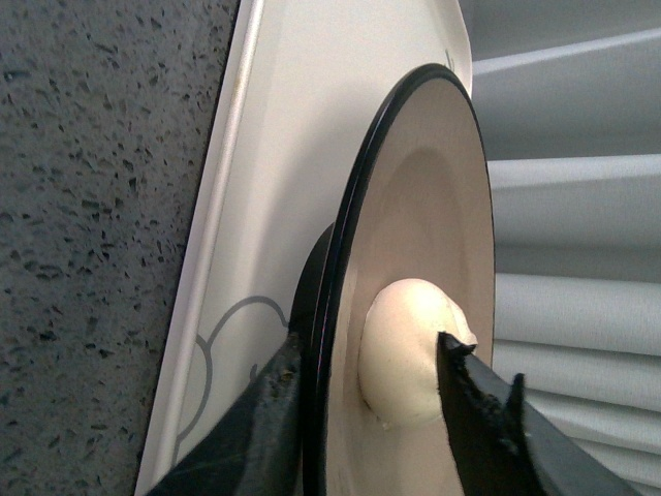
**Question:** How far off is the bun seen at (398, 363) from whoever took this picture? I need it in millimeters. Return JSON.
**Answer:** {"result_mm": 144}

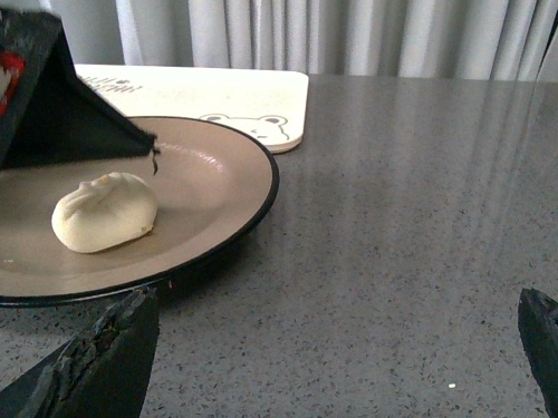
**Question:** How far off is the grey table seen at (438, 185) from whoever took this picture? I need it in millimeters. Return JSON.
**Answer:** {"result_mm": 390}

